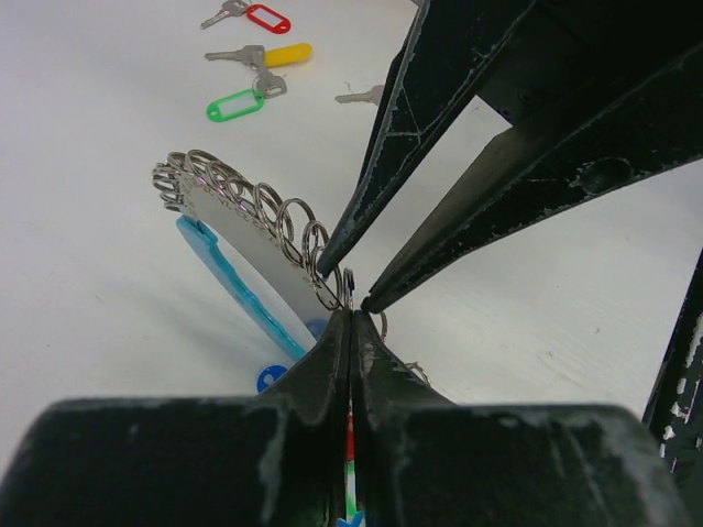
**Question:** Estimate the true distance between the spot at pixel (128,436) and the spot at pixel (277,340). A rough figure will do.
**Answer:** Approximately 23 cm.

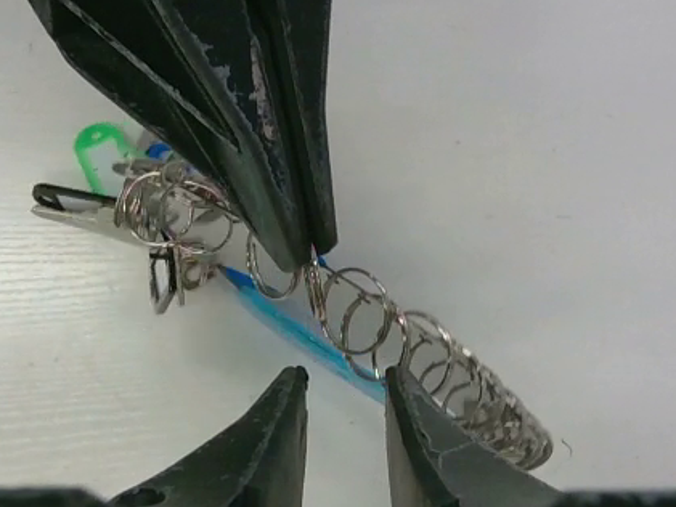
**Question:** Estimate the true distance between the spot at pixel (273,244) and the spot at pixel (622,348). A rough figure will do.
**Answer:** Approximately 24 cm.

